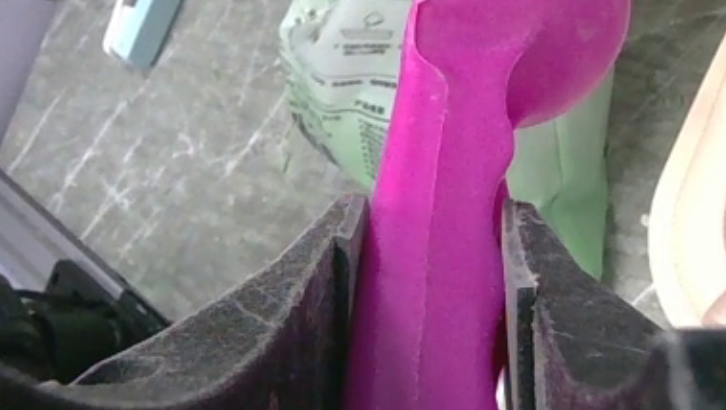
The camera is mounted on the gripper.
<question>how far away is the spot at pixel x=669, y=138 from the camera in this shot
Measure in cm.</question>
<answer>43.1</answer>
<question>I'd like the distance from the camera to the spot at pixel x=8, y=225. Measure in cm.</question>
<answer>81.4</answer>
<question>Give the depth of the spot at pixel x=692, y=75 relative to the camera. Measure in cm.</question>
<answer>42.6</answer>
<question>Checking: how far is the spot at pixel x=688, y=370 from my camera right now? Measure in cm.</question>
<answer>3.4</answer>
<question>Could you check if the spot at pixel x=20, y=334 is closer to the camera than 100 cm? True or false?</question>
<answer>True</answer>
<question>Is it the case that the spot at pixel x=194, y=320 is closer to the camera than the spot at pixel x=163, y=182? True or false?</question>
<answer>True</answer>
